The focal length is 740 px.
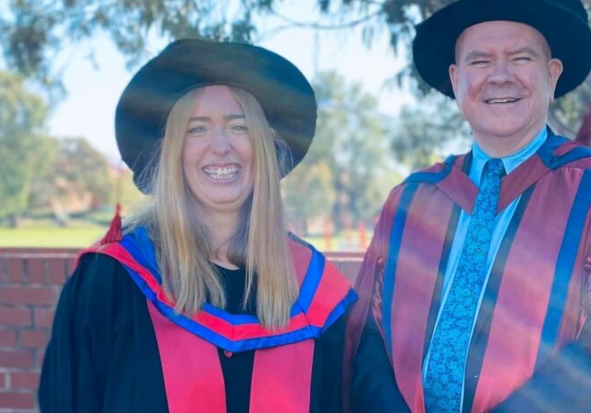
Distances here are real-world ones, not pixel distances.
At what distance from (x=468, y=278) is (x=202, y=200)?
0.81 m

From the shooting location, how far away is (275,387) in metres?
2.05

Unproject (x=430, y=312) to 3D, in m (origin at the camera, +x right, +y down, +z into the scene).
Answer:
(0.39, 0.30, 2.10)

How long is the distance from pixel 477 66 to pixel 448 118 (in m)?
10.4

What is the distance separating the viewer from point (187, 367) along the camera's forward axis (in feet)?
6.55

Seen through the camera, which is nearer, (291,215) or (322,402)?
(322,402)

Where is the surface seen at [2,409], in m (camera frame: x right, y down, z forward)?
(-1.28, 0.88, 3.32)

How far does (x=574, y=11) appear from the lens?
2.23 meters

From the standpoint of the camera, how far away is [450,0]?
5.05 m

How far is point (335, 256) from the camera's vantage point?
3.24 metres

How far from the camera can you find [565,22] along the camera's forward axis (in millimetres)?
2180

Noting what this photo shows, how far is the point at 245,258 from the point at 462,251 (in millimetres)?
639

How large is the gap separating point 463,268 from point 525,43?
696 mm

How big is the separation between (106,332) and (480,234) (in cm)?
108

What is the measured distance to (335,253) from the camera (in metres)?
3.27

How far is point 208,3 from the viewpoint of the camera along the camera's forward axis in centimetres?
499

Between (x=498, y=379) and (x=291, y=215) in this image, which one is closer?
(x=498, y=379)

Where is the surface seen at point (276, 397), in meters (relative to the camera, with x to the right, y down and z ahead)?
(-0.05, 0.53, 2.05)

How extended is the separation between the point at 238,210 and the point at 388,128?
18.9 metres

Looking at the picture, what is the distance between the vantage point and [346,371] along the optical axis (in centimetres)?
228

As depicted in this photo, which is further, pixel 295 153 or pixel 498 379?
pixel 295 153
